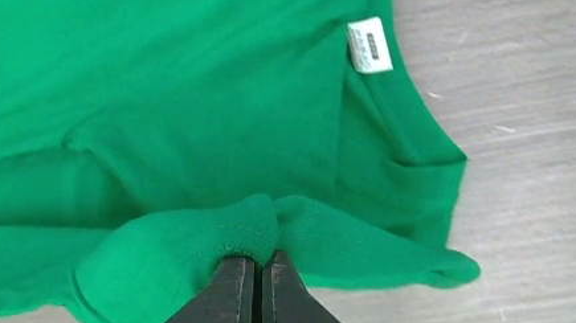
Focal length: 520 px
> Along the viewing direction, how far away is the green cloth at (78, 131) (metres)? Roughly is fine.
0.32 metres
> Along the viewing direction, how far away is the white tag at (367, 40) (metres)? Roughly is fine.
0.30 metres
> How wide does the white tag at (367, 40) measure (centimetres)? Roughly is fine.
2 centimetres
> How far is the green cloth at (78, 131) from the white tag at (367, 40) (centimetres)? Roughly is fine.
18 centimetres
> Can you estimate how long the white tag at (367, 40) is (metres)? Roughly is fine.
0.03 metres
